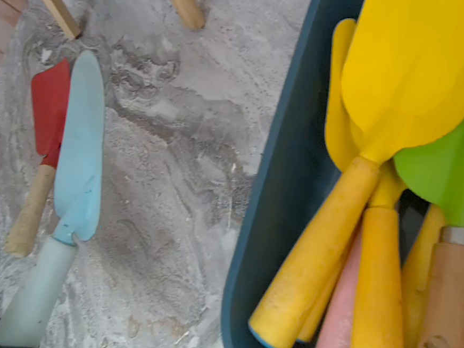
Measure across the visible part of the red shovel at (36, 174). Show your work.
True size ≈ 19.8 cm
Opposite edges: (23, 256), (54, 66)
Apparent size = √((54 − 23)² + (256 − 66)²) = 193 px
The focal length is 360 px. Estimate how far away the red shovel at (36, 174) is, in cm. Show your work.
Depth = focal length × true size / apparent size = 360 × 19.8 / 193 = 36.9 cm
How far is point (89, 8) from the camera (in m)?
0.42
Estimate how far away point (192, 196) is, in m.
0.29
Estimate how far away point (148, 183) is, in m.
0.32
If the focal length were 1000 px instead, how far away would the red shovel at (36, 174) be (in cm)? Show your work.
Depth = focal length × true size / apparent size = 1000 × 19.8 / 193 = 102.6 cm
